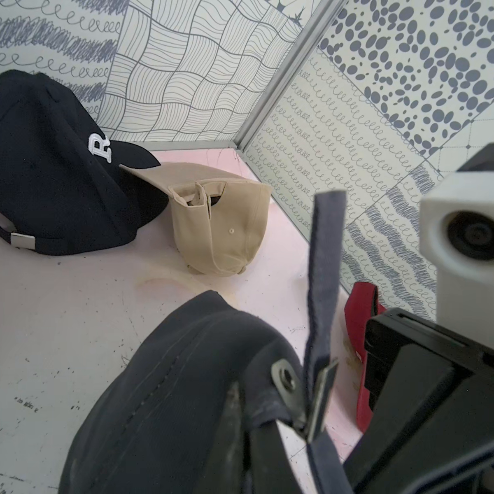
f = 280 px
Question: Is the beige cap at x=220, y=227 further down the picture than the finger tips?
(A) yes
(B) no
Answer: (B) no

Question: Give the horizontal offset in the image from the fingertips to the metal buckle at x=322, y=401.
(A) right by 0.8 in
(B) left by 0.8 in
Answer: (A) right by 0.8 in

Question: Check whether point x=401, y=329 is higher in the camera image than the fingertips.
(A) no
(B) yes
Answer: (B) yes

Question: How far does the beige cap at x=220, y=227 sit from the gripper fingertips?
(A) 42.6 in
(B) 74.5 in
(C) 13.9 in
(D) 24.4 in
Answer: (C) 13.9 in

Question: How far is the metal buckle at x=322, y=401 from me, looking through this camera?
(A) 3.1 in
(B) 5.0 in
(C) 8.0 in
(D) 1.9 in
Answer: (A) 3.1 in

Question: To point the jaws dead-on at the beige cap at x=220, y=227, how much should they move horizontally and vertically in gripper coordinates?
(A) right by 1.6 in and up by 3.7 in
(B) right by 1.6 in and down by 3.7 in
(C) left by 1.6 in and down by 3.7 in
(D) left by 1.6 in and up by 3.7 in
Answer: (C) left by 1.6 in and down by 3.7 in

